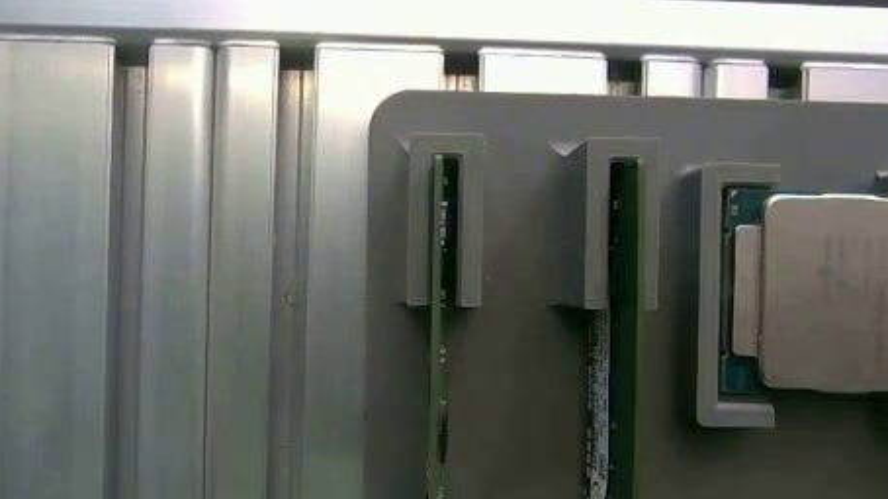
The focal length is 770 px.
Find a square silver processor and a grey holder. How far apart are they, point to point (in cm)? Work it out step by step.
Square silver processor: pixel (845, 259), depth ≈ 16.6 cm
Grey holder: pixel (585, 229), depth ≈ 15.8 cm
Gap across the image ≈ 5.9 cm
Depth gap = 16.6 - 15.8 = 0.8 cm
Distance = √(gap across the image² + depth gap²) = √(5.9² + 0.8²) = 6.0 cm
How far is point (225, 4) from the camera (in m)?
0.19
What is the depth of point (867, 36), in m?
0.19
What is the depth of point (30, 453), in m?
0.18
